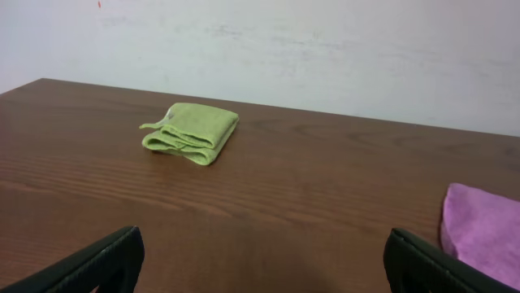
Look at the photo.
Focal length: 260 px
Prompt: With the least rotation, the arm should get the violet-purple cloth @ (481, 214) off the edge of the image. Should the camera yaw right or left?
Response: Left.

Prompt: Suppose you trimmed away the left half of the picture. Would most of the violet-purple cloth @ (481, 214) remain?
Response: Yes.

